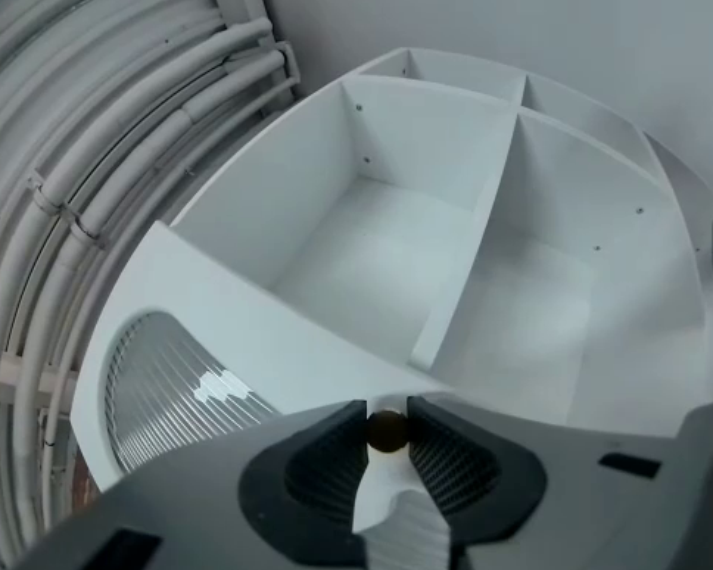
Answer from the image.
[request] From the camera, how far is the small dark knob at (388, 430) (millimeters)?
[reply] It's about 97 millimeters away.
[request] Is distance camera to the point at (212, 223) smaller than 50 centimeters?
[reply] yep
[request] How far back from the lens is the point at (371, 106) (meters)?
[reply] Roughly 0.352 meters from the viewpoint.
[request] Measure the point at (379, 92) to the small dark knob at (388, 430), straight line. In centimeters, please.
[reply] Roughly 46.9 centimeters in a straight line.
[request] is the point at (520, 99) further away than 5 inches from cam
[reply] yep
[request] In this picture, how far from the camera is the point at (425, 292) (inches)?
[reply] I'd estimate 15.1 inches.
